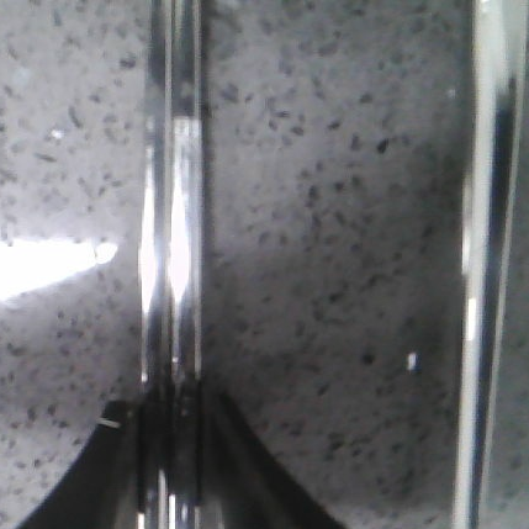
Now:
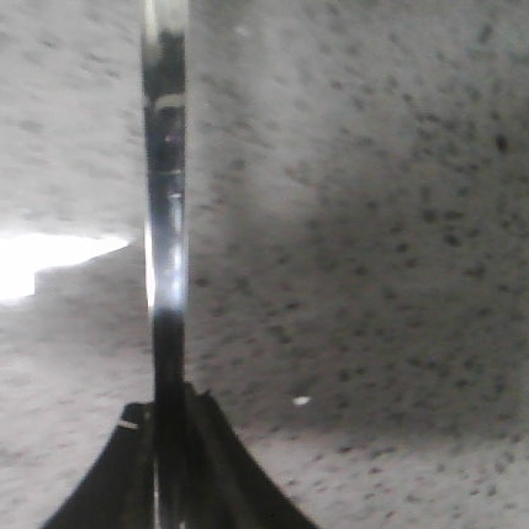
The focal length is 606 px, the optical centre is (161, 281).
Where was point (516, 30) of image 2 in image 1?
out of view
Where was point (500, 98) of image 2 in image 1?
out of view
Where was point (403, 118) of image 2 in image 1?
out of view
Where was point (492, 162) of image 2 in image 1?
out of view
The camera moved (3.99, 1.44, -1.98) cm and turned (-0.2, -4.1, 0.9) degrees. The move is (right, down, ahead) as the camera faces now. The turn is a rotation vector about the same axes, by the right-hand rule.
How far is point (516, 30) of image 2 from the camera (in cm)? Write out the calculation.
In image 1: out of view, so can't triangulate
Depth by eye ~ 11.6 cm
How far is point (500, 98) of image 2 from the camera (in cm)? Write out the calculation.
In image 1: out of view, so can't triangulate
Depth by eye ~ 12.0 cm
